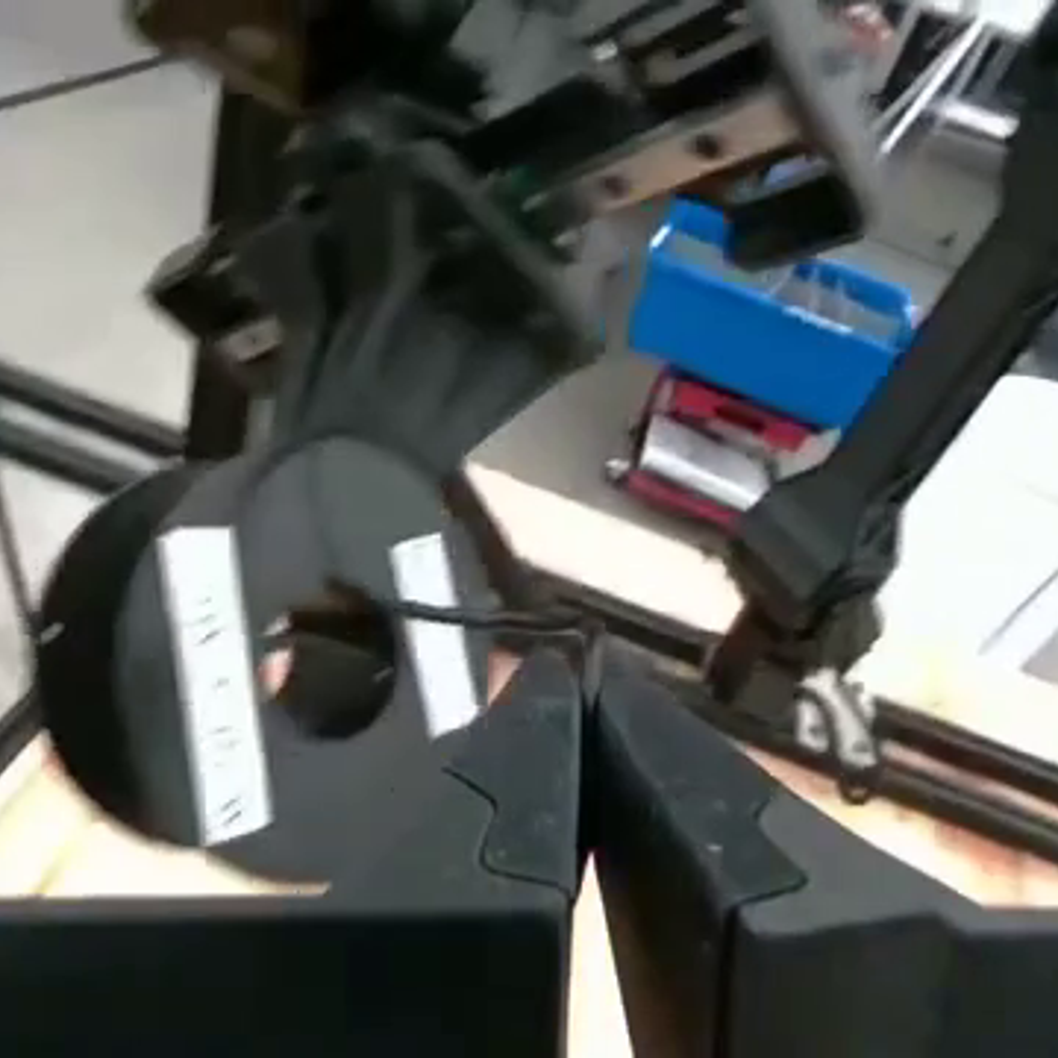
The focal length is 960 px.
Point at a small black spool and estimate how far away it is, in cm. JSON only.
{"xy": [315, 504], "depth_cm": 14.4}
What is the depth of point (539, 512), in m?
0.729
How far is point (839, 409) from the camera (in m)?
1.871
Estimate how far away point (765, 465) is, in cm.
219.0
